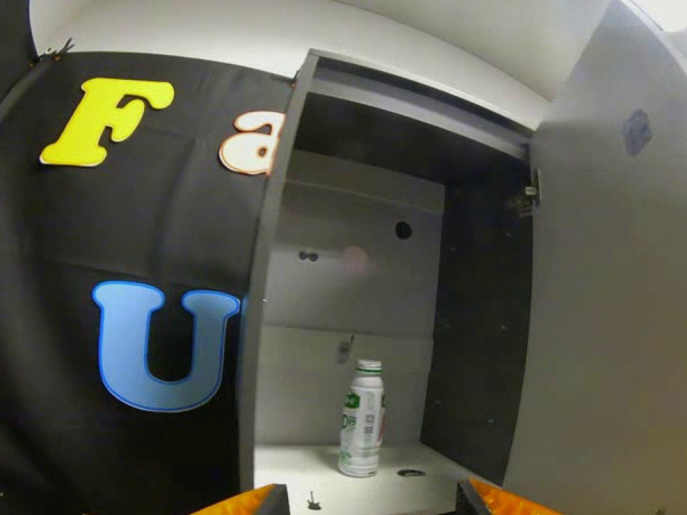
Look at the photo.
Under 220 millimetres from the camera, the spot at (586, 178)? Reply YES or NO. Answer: NO
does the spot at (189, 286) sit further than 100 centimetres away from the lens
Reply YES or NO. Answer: NO
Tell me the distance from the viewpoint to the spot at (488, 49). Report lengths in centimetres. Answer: That's 142.0 centimetres.
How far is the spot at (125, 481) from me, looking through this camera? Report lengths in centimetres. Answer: Close to 57.2 centimetres.
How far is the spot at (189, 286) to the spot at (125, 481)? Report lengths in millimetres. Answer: About 544 millimetres, straight-line.
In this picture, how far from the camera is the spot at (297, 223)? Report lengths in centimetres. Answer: 66.3 centimetres.
